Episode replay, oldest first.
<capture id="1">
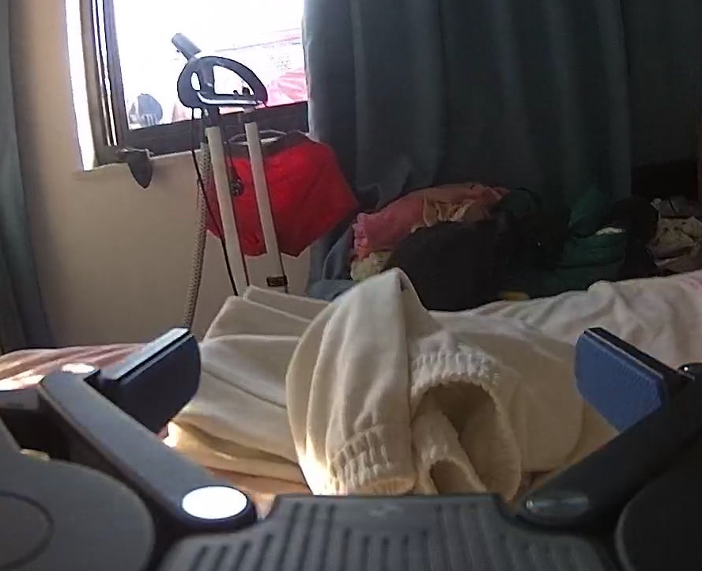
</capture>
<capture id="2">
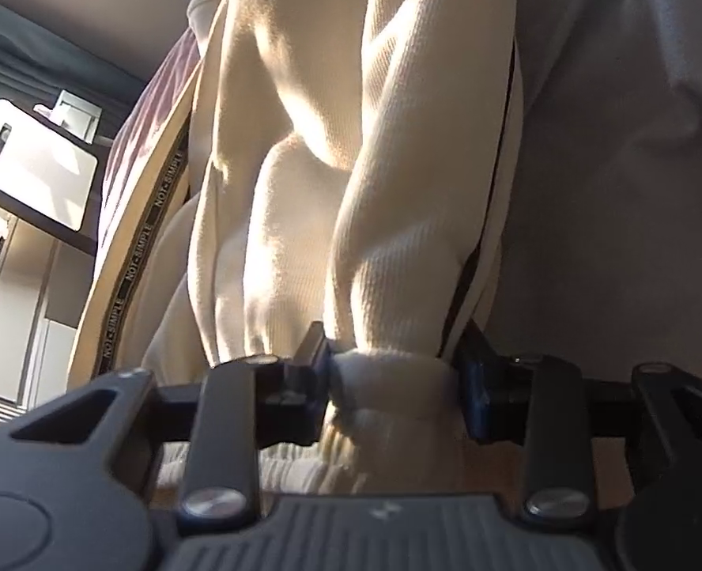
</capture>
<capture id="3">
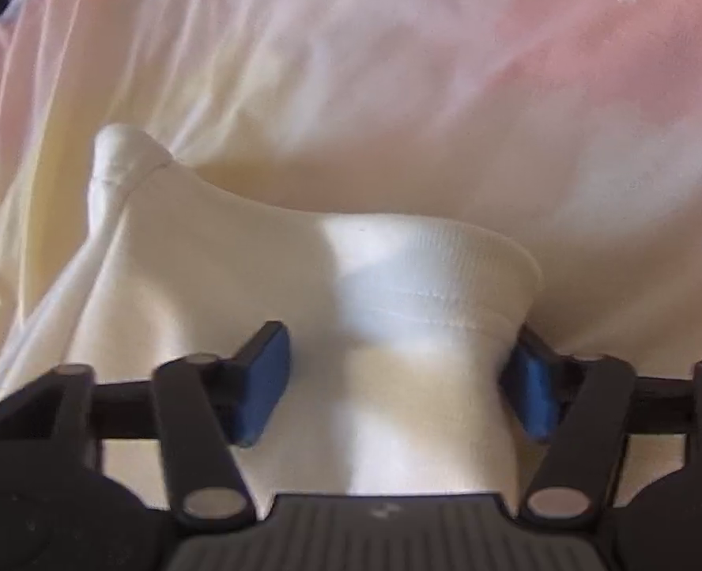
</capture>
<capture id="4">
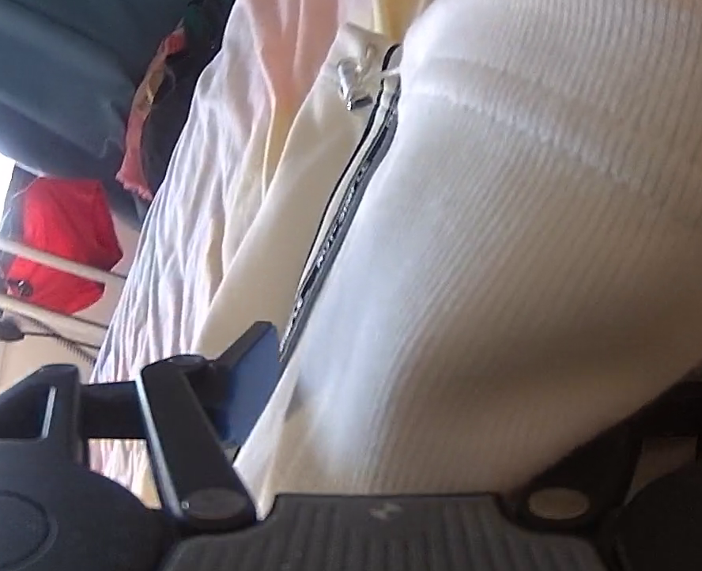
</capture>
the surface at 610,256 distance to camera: 0.06 m
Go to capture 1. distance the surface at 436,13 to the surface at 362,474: 1.33 m
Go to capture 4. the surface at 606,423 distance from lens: 0.07 m
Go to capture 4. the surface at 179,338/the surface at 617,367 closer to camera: The surface at 617,367
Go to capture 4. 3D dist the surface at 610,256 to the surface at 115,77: 1.39 m
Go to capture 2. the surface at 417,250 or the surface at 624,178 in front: The surface at 417,250
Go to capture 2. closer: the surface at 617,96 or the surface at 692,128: The surface at 692,128
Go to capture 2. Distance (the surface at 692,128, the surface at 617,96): 0.03 m
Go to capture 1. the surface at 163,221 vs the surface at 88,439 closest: The surface at 88,439
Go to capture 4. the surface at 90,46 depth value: 1.19 m
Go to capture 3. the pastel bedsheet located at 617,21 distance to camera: 0.18 m
